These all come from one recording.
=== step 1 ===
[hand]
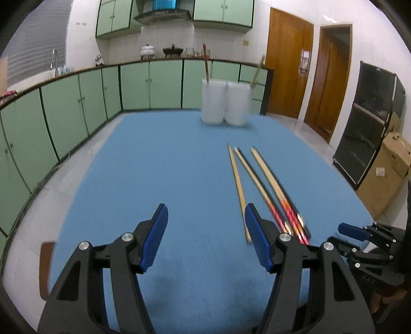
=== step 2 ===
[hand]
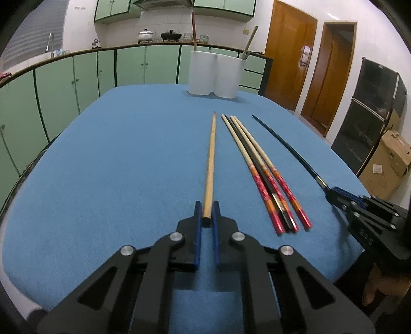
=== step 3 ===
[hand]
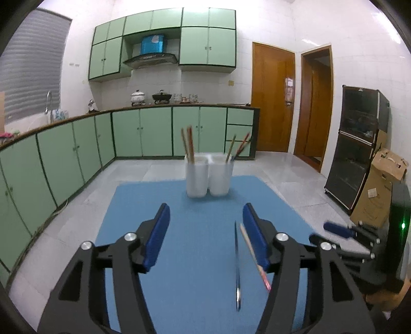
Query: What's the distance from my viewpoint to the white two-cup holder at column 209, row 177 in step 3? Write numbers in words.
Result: Nineteen inches
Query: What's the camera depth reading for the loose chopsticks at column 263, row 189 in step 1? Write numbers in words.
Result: Nine inches
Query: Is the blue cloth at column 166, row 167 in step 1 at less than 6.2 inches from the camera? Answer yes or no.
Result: No
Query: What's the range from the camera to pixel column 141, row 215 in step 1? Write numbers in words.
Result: Seven inches
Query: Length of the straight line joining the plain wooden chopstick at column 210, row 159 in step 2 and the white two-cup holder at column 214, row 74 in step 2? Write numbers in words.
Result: Twelve inches
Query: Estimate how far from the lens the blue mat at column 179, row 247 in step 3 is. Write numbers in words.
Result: Twelve inches
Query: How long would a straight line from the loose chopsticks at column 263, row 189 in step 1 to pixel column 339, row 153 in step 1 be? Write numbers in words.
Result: Sixty-six inches
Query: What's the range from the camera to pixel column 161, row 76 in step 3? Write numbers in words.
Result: Eighty-seven inches
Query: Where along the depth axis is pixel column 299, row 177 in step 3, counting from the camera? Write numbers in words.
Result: Seventy-one inches
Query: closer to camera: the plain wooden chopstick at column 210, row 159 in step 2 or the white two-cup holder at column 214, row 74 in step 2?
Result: The plain wooden chopstick
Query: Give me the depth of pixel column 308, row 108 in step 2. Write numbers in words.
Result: Ninety-two inches
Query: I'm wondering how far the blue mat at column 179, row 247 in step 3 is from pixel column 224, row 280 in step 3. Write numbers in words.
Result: Five inches
